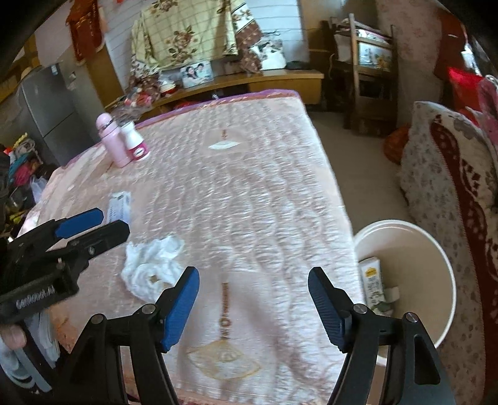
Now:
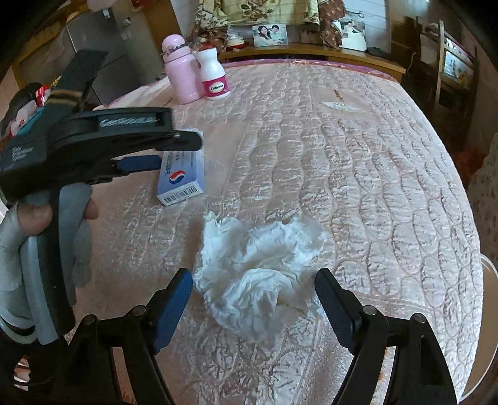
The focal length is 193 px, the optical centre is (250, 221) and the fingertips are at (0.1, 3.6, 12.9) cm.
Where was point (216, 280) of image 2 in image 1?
[133, 273]
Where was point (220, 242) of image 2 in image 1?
[135, 256]
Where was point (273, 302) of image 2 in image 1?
[149, 278]
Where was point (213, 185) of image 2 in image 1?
[134, 227]
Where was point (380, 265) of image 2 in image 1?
[216, 251]
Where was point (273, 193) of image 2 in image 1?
[163, 224]
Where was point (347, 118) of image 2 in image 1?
[222, 155]
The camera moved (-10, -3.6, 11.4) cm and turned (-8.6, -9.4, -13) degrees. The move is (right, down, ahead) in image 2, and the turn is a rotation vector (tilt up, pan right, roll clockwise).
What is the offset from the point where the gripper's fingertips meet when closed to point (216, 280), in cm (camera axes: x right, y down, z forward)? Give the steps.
In image 1: (133, 273)
Lens distortion: significant, but it mostly cancels in the depth
Corrected for the turn = (133, 273) rotated by (8.6, 9.4, 13) degrees = (170, 219)
Disparity in y = 219 - 280 = -61 px
Pixels from centre = 219 - 221 = -2 px
Depth = (focal length * move down - pixels from centre * move ahead) / disparity = (193 * (-3.6) - (-2) * 11.4) / (-61) = (-694.8 - (-22.8)) / (-61) = -672 / (-61) = 11.0 cm
Right of the camera ≈ -2.0 cm
Down from the camera ≈ 3.6 cm
Offset = (right, down, depth) - fingertips = (-2.0, 3.6, 11.0) - (0.1, 3.6, 12.9) = (-2.1, 0.0, -1.9) cm
Between the fingers? maybe
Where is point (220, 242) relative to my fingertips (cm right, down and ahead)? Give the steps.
In image 1: (135, 256)
Lens distortion: too large to triangulate
Depth by eye ≈ 13.9 cm
Right of the camera = (x - centre x) * depth / focal length = (220 - 250) * 13.9 / 193 = -2.2 cm
Down from the camera = (y - centre y) * depth / focal length = (242 - 221) * 13.9 / 193 = 1.5 cm
Offset = (right, down, depth) - fingertips = (-2.2, 1.5, 13.9) - (0.1, 3.6, 12.9) = (-2.3, -2.1, 1.0) cm
Between the fingers? maybe
